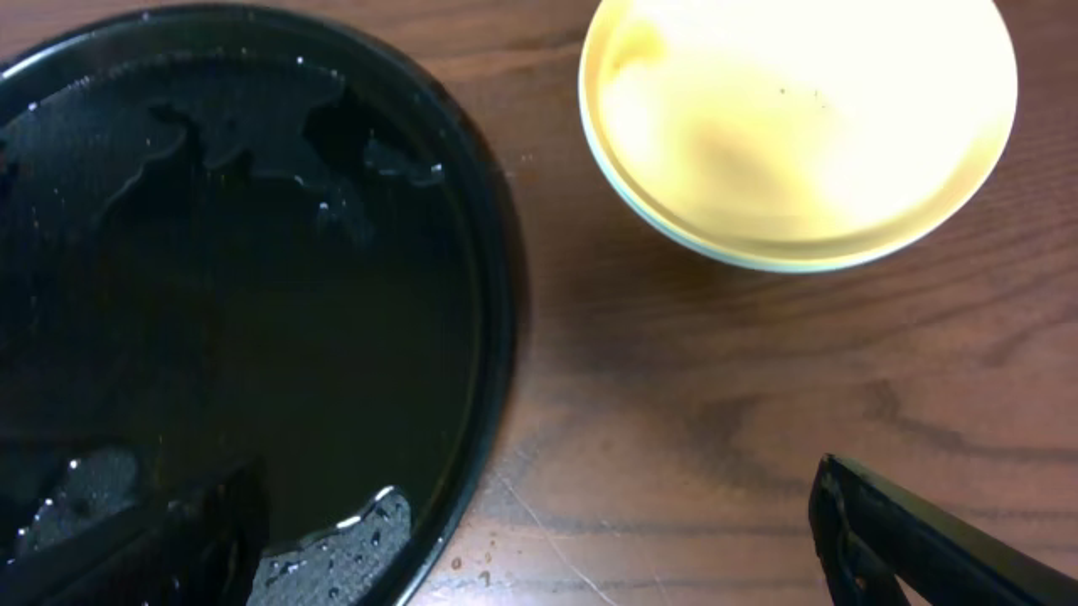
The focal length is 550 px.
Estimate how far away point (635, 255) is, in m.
0.257
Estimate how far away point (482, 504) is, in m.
0.235
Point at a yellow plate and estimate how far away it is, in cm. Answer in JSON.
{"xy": [799, 120], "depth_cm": 25.6}
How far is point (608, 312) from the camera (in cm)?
25.2
